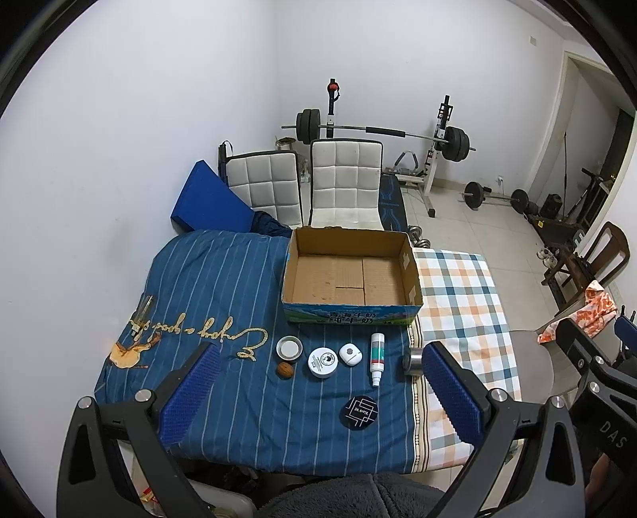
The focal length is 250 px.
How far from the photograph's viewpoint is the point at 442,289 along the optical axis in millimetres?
690

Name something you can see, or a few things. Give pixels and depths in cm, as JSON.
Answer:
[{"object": "white round tin", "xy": [323, 362], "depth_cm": 53.5}, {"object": "slim spray bottle", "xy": [377, 358], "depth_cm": 54.4}, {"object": "small white puck", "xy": [350, 354], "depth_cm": 55.9}, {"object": "blue striped cloth", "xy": [223, 287], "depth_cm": 68.4}, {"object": "black round coaster", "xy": [359, 411], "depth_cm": 46.2}, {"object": "metal cylinder", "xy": [413, 360], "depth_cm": 50.0}]

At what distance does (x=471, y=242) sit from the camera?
1875 mm

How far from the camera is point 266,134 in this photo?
1.68 meters

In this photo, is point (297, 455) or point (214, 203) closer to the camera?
point (297, 455)

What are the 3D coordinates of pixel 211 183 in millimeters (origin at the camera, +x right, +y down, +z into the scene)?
(-465, -373, 929)

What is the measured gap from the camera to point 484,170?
84.38 inches

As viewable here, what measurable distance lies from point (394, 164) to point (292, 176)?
152.9 cm

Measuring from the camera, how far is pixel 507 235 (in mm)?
1961

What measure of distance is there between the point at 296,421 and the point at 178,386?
1.592ft

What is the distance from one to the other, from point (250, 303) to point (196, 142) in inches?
28.84

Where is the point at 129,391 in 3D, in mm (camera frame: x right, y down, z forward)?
(-500, 318, 438)

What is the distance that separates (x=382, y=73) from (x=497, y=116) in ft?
4.17

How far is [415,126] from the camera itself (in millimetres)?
1923

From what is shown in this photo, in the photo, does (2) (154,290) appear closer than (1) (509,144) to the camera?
Yes

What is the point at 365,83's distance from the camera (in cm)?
165.6

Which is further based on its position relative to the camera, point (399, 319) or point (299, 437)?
point (399, 319)

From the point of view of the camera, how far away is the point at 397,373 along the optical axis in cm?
53.6
